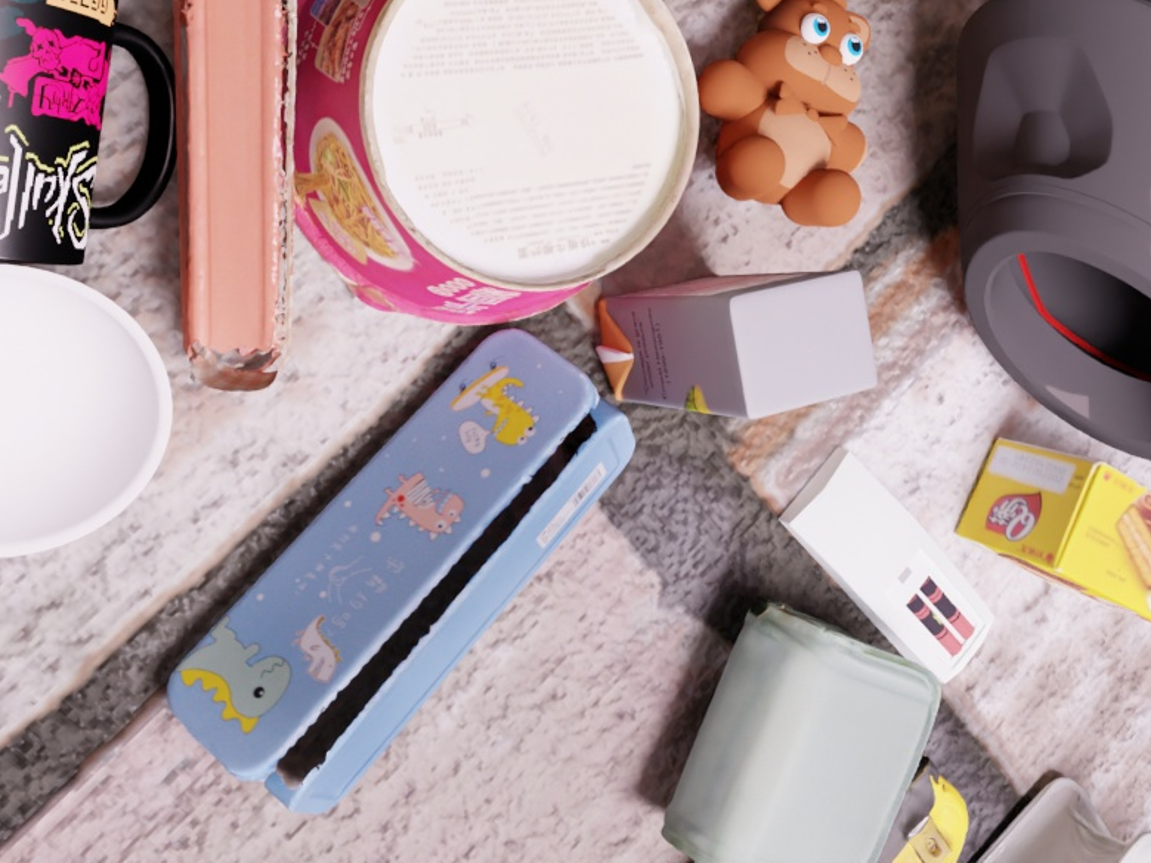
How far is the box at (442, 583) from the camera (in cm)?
57.5
